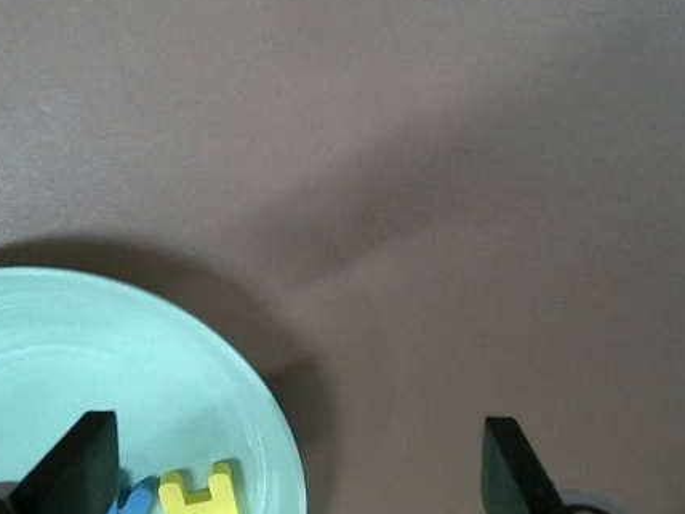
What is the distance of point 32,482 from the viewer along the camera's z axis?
120 mm

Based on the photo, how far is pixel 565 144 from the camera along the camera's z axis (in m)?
0.245

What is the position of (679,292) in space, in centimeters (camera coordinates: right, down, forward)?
(14.5, 1.5, 26.8)

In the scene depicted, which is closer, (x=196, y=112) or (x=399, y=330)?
(x=196, y=112)

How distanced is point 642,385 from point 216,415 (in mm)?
186

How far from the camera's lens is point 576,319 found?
10.52 inches

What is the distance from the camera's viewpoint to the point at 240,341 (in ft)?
0.842

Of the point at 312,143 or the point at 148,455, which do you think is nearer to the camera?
the point at 312,143

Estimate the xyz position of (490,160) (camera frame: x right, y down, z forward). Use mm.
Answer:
(59, -38, 244)

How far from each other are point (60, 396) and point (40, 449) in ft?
0.084

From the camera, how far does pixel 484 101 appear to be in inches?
9.35

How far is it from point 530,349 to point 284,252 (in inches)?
4.48

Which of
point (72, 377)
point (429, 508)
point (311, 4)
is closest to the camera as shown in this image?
point (311, 4)

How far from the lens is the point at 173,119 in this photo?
0.754 feet

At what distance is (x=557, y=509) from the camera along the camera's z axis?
116mm

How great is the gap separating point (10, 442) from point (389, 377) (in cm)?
15.8

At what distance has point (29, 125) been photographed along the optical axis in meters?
0.226

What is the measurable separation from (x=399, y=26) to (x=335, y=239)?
0.085 meters

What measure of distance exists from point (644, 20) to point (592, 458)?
191 mm

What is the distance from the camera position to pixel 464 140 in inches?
9.50

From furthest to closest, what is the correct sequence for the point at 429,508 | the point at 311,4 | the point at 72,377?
the point at 429,508 → the point at 72,377 → the point at 311,4

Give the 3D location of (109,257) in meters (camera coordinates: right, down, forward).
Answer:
(-0.091, 0.000, 0.242)

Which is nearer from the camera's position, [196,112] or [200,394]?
[196,112]
